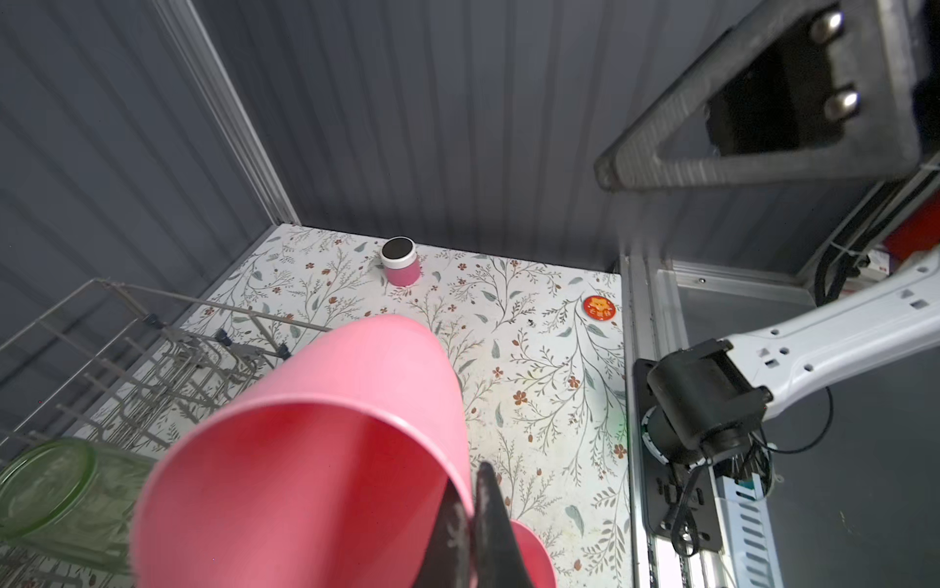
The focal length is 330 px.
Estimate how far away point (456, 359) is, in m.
0.484
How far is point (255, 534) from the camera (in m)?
0.100
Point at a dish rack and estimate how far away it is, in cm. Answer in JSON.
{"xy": [164, 372], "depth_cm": 49.4}
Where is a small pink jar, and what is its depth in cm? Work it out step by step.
Position in the image: (399, 256)
Opposite edges: (394, 238), (407, 285)
Size in pixels = √((407 - 394)² + (285 - 238)²) = 49 px
Real size ≈ 8.0 cm
Distance = focal length · real size / size in pixels = 330 · 8.0 / 49 = 53.9 cm
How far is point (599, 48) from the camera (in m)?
0.404
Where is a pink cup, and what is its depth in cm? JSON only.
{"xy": [295, 493], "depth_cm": 11.7}
